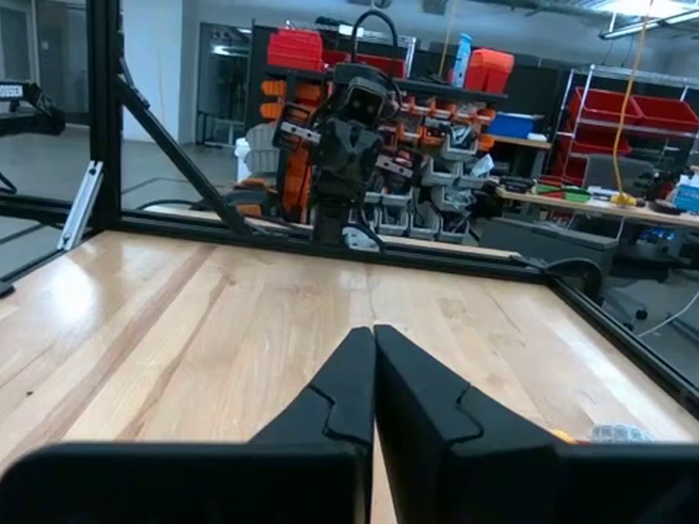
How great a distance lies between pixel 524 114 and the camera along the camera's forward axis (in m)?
3.980

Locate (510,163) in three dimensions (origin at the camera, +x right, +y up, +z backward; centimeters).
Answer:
(124.3, 76.3, -374.3)

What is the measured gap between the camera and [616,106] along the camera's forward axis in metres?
3.849

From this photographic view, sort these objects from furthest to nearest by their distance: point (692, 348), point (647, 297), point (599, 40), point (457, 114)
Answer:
point (599, 40), point (647, 297), point (692, 348), point (457, 114)

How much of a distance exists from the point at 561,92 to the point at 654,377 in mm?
4011

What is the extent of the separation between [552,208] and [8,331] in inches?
90.23

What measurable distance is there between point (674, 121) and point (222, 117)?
14.075 ft

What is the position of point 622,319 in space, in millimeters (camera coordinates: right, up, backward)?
(1605, -339, -2862)

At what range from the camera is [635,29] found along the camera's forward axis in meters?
4.885

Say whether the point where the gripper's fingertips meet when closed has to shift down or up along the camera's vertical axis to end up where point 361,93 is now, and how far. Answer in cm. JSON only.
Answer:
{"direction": "up", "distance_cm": 23.0}

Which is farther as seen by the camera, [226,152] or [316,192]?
[226,152]

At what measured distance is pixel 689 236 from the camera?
10.085ft

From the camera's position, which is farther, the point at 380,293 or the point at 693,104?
the point at 693,104

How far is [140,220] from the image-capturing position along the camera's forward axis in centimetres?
75.6

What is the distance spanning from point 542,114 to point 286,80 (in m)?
2.479

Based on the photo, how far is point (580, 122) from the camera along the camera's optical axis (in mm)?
3860

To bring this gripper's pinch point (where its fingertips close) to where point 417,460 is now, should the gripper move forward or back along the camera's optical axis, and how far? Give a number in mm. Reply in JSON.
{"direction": "back", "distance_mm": 38}

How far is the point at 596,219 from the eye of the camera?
8.009ft

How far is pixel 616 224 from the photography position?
2.461 meters

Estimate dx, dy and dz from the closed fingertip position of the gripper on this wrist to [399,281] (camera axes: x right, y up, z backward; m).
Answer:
(0.069, -0.010, -0.597)

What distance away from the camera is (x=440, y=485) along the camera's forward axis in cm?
6.2

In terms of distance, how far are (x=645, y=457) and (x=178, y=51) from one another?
19.246 ft

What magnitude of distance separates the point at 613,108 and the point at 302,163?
2.786m

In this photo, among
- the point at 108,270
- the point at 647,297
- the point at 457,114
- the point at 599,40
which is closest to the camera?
the point at 108,270

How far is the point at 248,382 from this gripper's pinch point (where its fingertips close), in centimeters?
32.9

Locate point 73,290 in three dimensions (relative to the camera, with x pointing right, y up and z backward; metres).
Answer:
(-0.316, -0.032, -0.523)

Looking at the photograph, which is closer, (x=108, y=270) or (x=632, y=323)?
(x=108, y=270)
